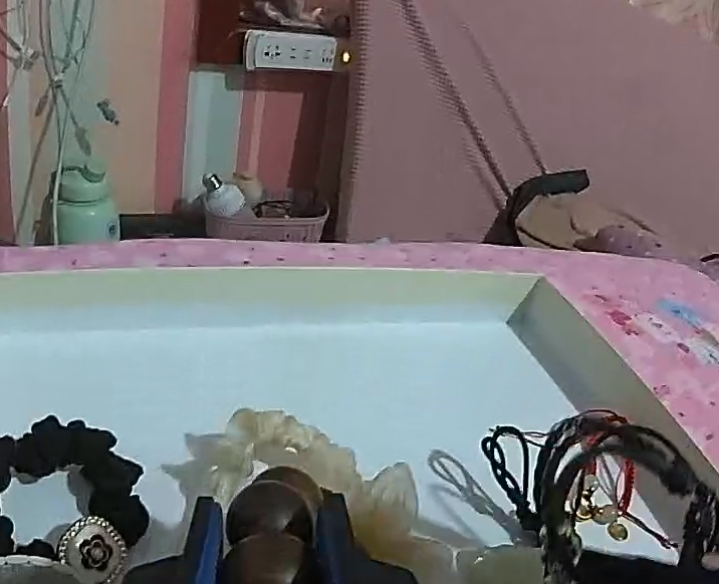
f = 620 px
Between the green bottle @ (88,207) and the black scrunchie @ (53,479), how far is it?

~764 millimetres.

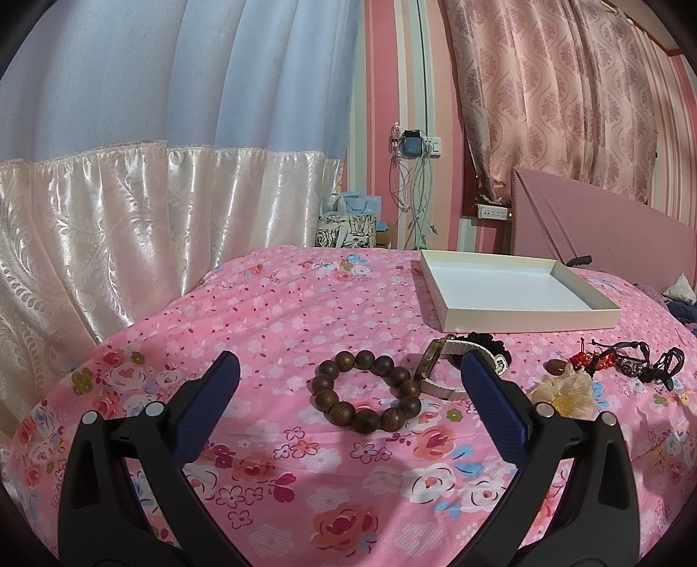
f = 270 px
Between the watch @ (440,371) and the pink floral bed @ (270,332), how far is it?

~186 millimetres.

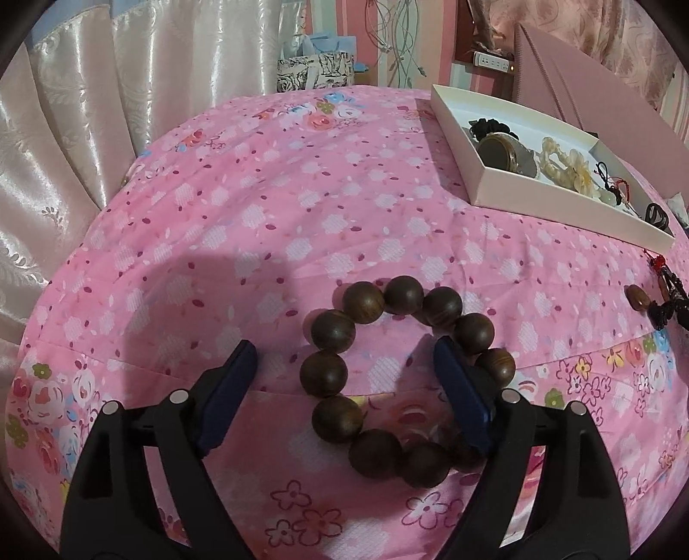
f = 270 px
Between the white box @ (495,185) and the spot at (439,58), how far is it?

~964 millimetres.

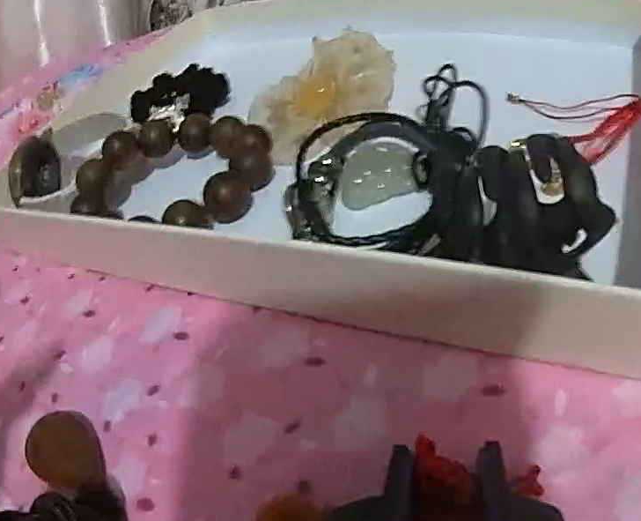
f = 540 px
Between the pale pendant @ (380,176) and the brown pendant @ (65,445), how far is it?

~144 millimetres.

